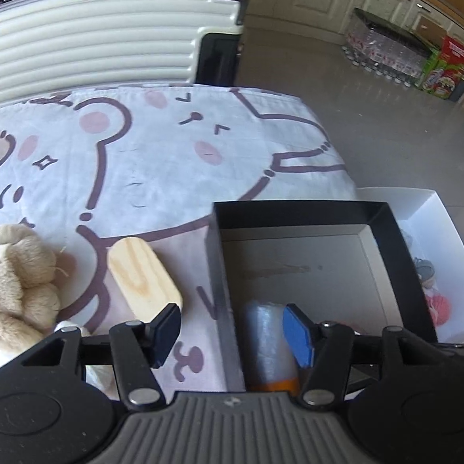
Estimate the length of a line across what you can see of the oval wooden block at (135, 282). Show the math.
Real size ≈ 4.5 cm
Endpoints: (120, 291), (163, 266)
Size in the image = √((163 - 120)² + (291 - 266)²) = 50 px
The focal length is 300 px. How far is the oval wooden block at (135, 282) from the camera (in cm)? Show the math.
Depth = focal length × real size / size in the image = 300 × 4.5 / 50 = 27.0 cm
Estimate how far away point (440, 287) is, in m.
0.528
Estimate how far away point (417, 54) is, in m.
0.942
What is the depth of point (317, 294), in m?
0.303
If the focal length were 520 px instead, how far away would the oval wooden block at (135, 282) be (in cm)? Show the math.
Depth = focal length × real size / size in the image = 520 × 4.5 / 50 = 46.8 cm
